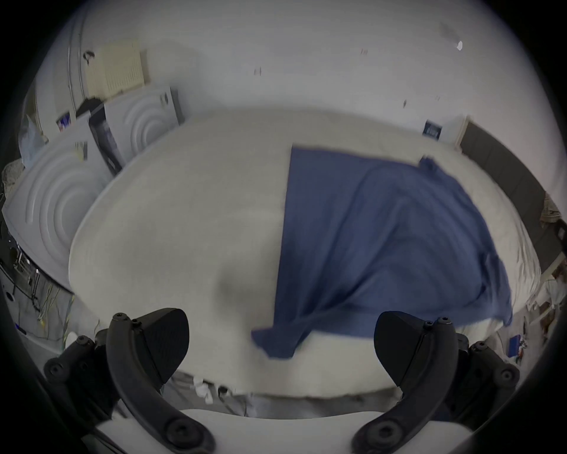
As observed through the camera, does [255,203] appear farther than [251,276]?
Yes

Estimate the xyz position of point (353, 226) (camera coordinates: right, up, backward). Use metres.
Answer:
(0.114, 0.002, -0.258)

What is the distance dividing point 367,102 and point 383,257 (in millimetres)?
1098

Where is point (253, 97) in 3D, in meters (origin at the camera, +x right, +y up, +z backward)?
(-0.199, 0.851, -0.872)

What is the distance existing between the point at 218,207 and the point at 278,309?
20.3cm

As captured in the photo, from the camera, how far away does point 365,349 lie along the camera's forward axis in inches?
5.98

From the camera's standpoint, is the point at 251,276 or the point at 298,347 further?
the point at 251,276

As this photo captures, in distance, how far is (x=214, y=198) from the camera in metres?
0.305

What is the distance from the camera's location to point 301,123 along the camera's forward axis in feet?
1.930

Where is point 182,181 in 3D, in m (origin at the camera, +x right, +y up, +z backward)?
(-0.242, 0.110, -0.346)

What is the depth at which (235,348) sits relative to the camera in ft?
0.515

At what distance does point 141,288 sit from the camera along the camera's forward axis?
0.190 meters

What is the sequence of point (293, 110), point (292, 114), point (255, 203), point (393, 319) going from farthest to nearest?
point (293, 110), point (292, 114), point (255, 203), point (393, 319)

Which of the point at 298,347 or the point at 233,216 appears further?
the point at 233,216

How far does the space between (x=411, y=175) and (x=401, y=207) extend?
7.07 inches

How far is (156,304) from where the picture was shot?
18.0 cm

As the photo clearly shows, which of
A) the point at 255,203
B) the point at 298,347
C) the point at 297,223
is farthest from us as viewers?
the point at 255,203

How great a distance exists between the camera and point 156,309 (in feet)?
0.574

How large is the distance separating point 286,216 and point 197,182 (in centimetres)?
22.7

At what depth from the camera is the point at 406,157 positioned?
46.0cm

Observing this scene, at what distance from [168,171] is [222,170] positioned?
18.1 centimetres

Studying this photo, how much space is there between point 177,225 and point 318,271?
0.822 ft

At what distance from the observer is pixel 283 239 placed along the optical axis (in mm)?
247
